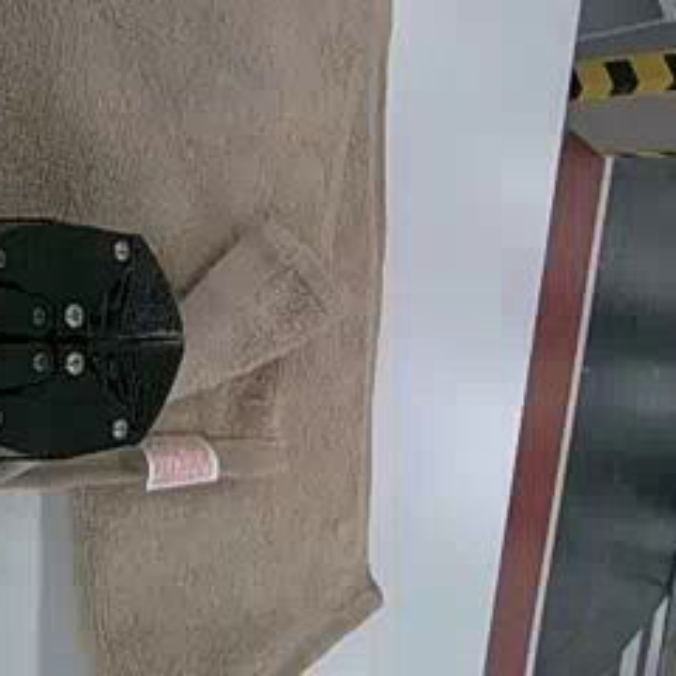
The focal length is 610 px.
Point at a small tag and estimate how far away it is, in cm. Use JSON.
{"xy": [181, 457], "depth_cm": 23.7}
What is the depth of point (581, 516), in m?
3.409
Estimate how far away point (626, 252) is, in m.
3.393
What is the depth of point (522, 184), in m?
0.471
